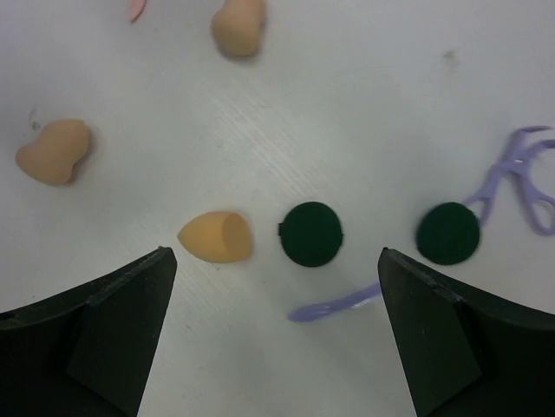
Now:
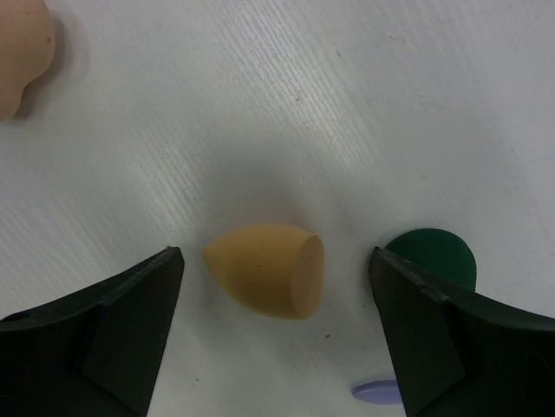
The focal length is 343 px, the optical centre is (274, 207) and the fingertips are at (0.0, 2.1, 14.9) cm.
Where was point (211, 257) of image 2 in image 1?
[183, 237]
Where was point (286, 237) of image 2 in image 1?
[217, 219]
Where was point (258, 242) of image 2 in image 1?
[204, 223]
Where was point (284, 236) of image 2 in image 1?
[215, 218]
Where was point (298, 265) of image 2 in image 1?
[224, 234]
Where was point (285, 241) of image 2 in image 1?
[216, 220]
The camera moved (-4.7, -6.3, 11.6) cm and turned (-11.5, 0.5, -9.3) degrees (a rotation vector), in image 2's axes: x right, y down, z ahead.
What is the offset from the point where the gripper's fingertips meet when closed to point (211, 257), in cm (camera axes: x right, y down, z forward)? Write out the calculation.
Match in image 1: (183, 237)
Lens distortion: small
With the camera's turn undone = (183, 237) rotated by (11.5, -0.5, 9.3) degrees = (181, 153)
Disparity in y = 153 - 257 = -104 px
Pixels from centre = 153 - 207 = -54 px
Depth = (focal length * move down - pixels from centre * move ahead) / disparity = (343 * (-6.3) - (-54) * 11.6) / (-104) = (-2160.9 - (-626.4)) / (-104) = -1534.5 / (-104) = 14.8 cm
Right of the camera = (x - centre x) * depth / focal length = (211 - 274) * 14.8 / 343 = -2.7 cm
Down from the camera = (y - centre y) * depth / focal length = (257 - 207) * 14.8 / 343 = 2.2 cm
Offset = (right, down, depth) - fingertips = (-2.7, 2.2, 14.8) - (0.0, 2.1, 14.9) = (-2.7, 0.1, -0.1) cm
Would the fingertips close on that exact spot? maybe
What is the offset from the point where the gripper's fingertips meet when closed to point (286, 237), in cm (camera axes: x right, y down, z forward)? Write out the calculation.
Match in image 1: (217, 219)
Lens distortion: small
With the camera's turn undone = (217, 219) rotated by (11.5, -0.5, 9.3) degrees = (217, 140)
Disparity in y = 140 - 237 = -97 px
Pixels from centre = 140 - 207 = -67 px
Depth = (focal length * move down - pixels from centre * move ahead) / disparity = (343 * (-6.3) - (-67) * 11.6) / (-97) = (-2160.9 - (-777.2)) / (-97) = -1383.7 / (-97) = 14.3 cm
Right of the camera = (x - centre x) * depth / focal length = (286 - 274) * 14.3 / 343 = 0.5 cm
Down from the camera = (y - centre y) * depth / focal length = (237 - 207) * 14.3 / 343 = 1.3 cm
Offset = (right, down, depth) - fingertips = (0.5, 1.3, 14.3) - (0.0, 2.1, 14.9) = (0.5, -0.8, -0.6) cm
Would the fingertips close on that exact spot? maybe
